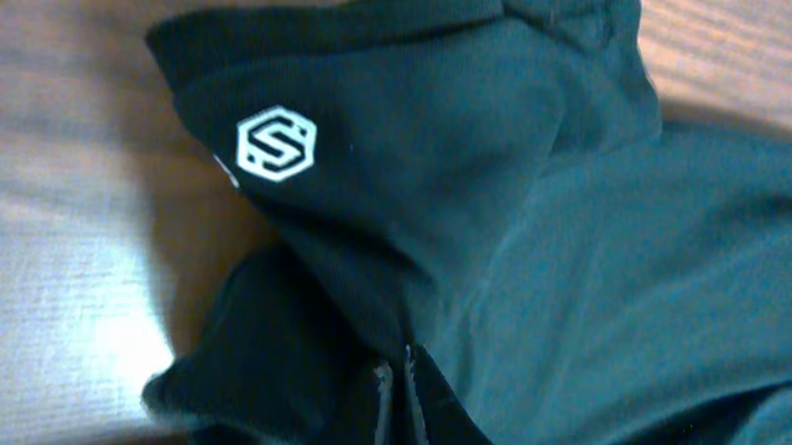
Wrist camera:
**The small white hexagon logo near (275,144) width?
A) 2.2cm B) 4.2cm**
A

